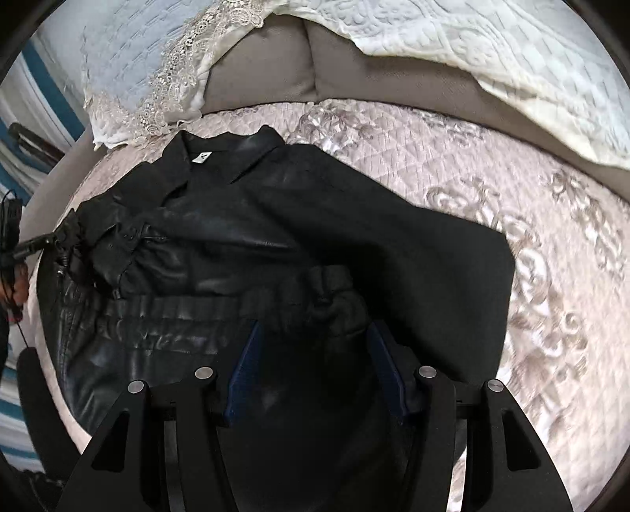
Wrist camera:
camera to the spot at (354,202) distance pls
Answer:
165mm
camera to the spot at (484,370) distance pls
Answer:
91mm
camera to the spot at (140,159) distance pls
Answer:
348mm
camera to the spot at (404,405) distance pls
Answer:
63mm
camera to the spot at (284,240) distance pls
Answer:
160mm
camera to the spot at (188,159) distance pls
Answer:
270mm
